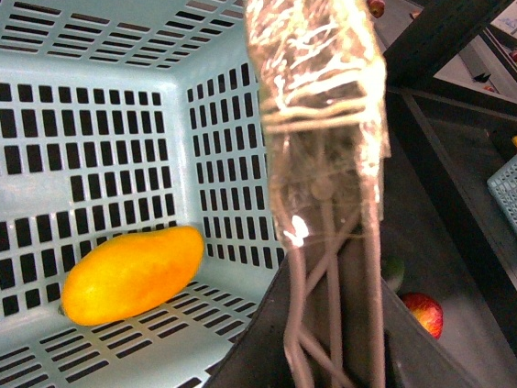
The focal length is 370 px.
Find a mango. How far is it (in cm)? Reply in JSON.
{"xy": [131, 275], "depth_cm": 25.9}
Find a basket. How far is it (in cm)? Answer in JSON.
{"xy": [83, 131], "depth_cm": 29.6}
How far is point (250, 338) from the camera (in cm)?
6.5
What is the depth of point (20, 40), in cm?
26.6
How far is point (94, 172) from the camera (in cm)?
29.9
